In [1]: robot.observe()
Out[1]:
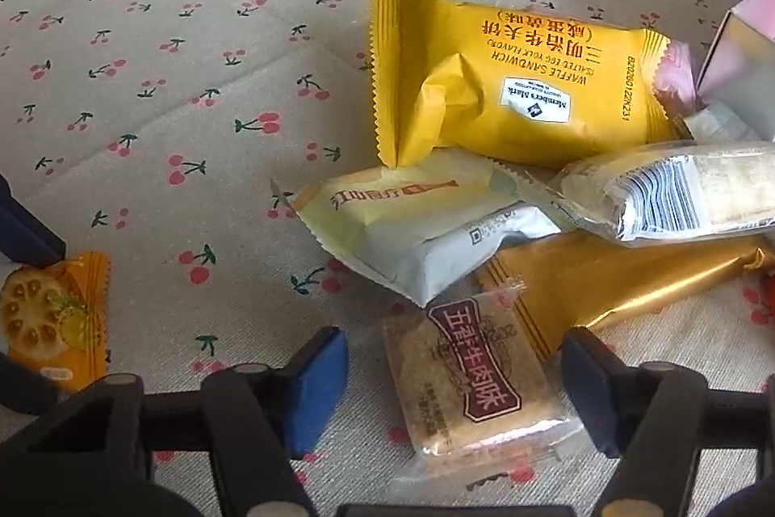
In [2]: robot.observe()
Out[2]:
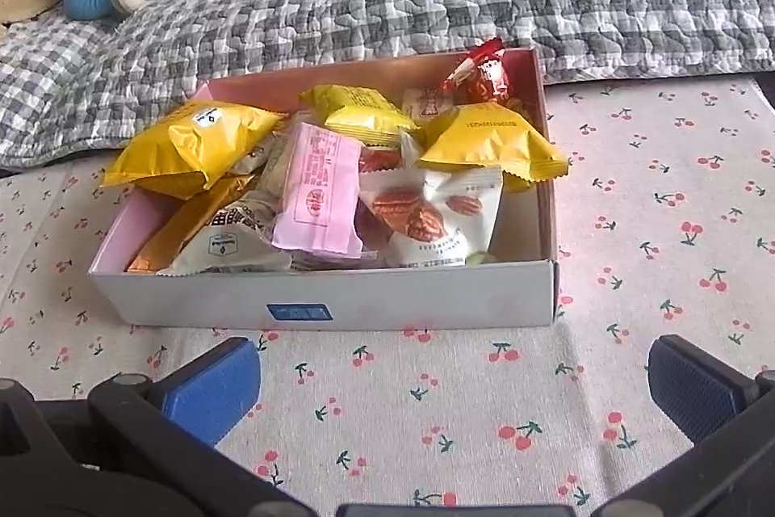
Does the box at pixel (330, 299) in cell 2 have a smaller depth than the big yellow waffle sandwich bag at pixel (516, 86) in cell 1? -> Nope
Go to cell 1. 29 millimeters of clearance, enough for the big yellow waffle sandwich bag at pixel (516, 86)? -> Nope
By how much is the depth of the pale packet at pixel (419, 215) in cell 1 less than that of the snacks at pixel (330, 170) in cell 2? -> 111 millimeters
